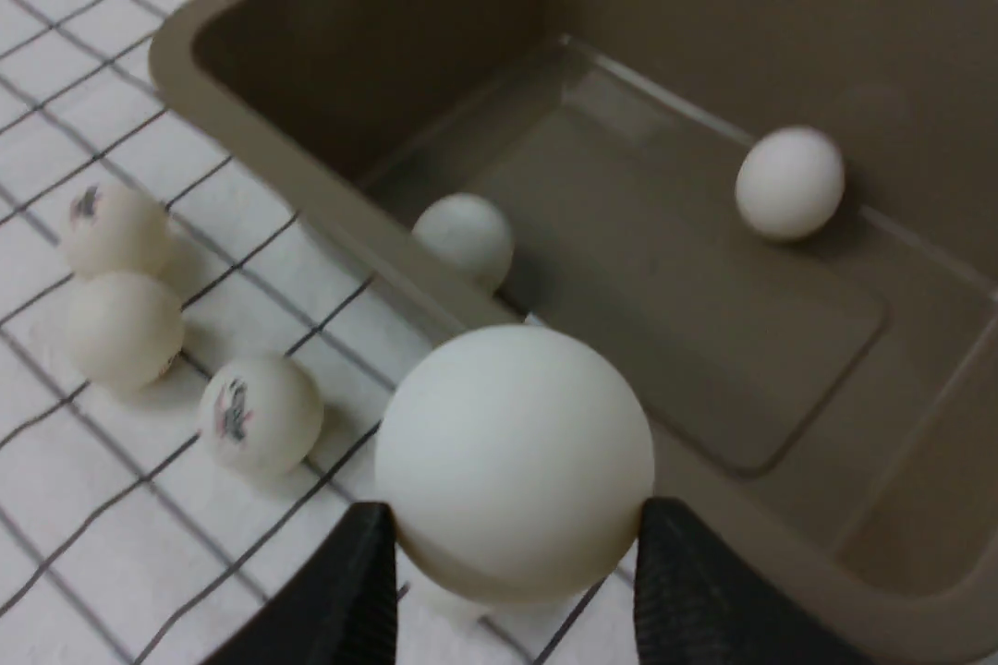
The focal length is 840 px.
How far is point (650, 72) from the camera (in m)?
0.394
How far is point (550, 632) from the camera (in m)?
0.265
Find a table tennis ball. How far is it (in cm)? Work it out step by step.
Position in the image: (512, 449)
Opposite edges: (499, 327), (529, 602)
Size in the image = sqrt((529 - 499)^2 + (602 - 327)^2) = 277 px
True size ≈ 3.8 cm
Distance = focal length * true size / size in the image = 840 * 3.8 / 277 = 11.5 cm
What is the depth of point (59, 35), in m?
0.427
